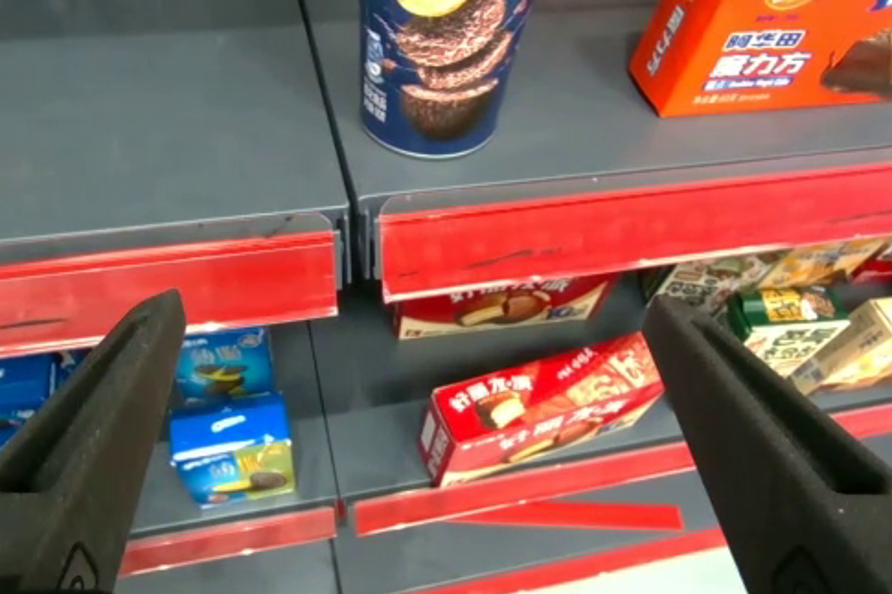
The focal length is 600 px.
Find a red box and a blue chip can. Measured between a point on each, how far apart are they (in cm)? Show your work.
Red box: pixel (512, 414), depth ~ 56.2 cm
Blue chip can: pixel (438, 43), depth ~ 25.8 cm
Difference in the image plane ~ 22.7 cm
Depth difference = 56.2 - 25.8 = 30.4 cm
Distance = sqrt(difference in the image plane**2 + depth difference**2) = sqrt(22.7**2 + 30.4**2) = 37.9 cm
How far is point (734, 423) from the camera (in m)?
0.091
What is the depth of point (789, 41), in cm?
29.1
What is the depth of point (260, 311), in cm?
28.8
